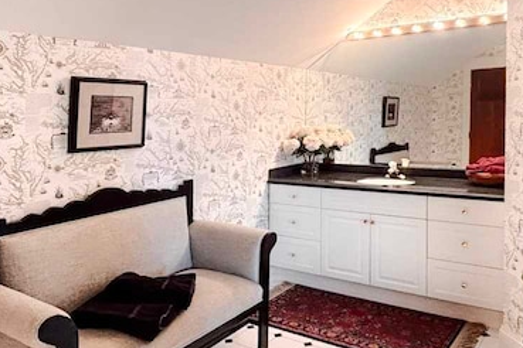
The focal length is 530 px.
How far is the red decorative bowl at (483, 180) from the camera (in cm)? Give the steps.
Opposite edges: (467, 178), (504, 180)
True size ≈ 25.3 cm
Apparent size = √((504 − 467)² + (180 − 178)²) = 37 px
Distance = focal length × true size / apparent size = 530 × 25.3 / 37 = 362.4 cm
